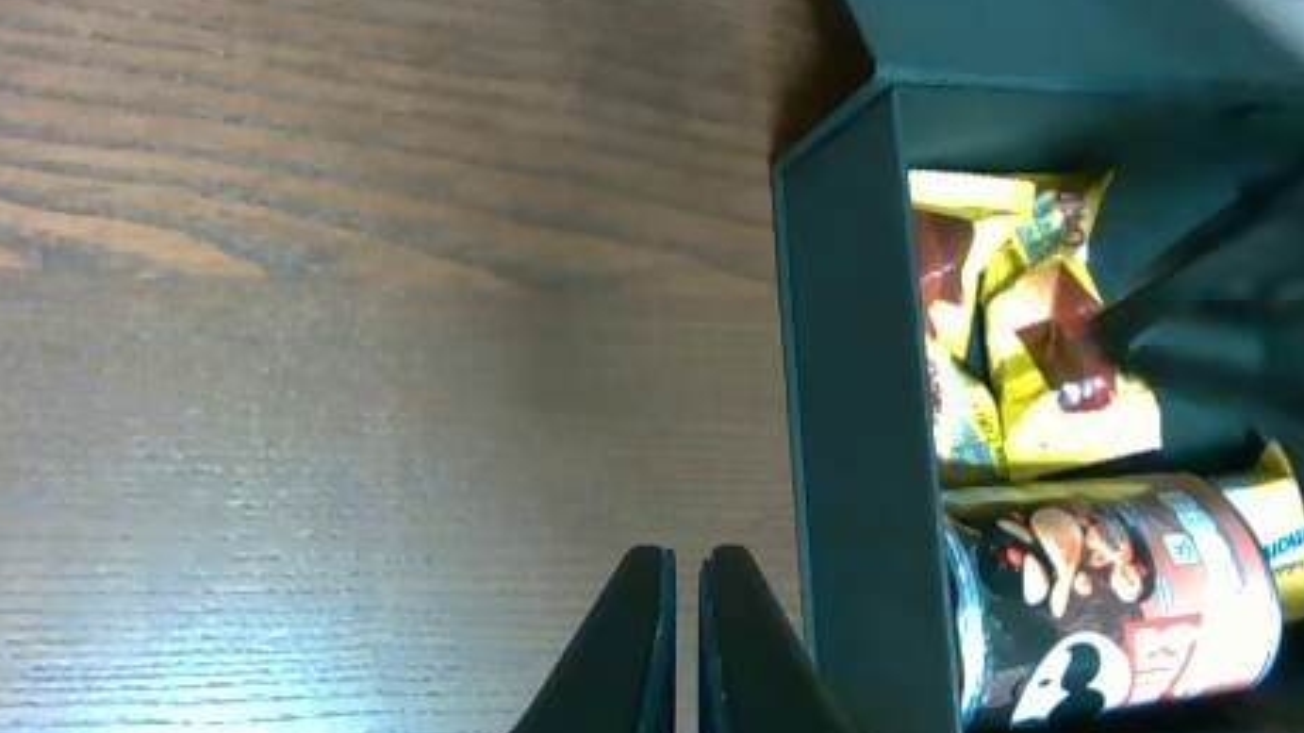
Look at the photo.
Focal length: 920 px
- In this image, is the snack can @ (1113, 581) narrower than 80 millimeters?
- yes
